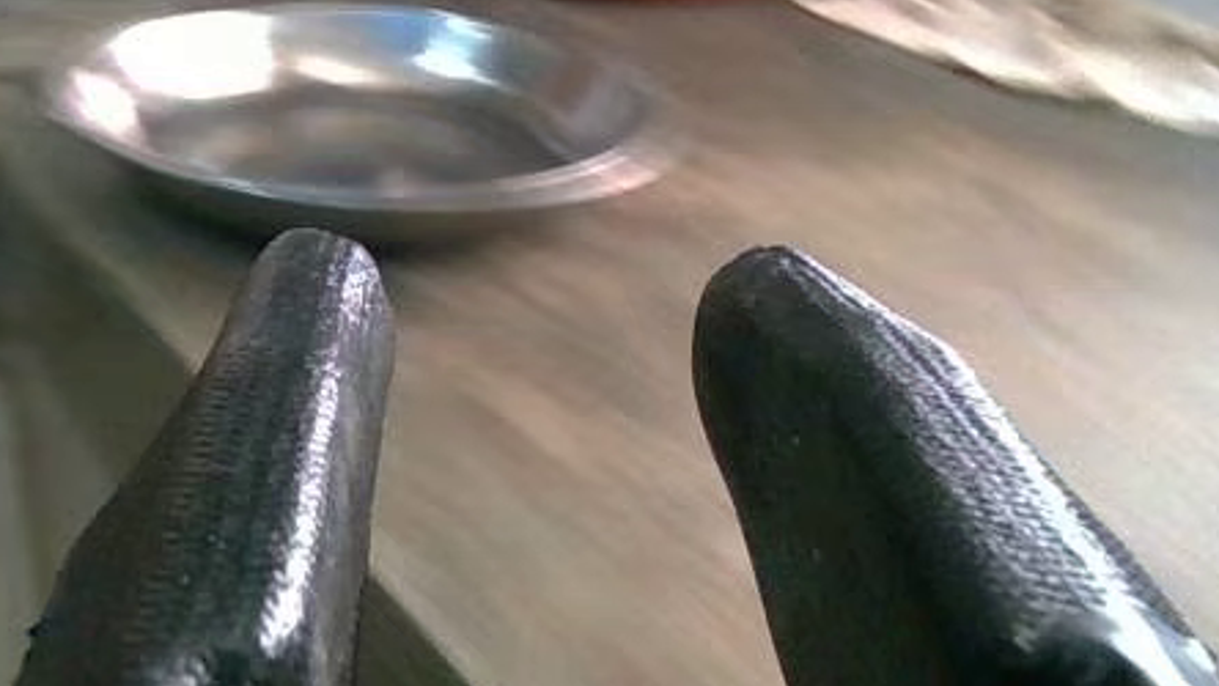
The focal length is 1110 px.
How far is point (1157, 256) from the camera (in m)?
0.338
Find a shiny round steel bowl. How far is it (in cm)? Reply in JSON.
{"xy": [366, 122], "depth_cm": 38.2}
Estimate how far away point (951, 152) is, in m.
0.411
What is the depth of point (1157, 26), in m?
0.557
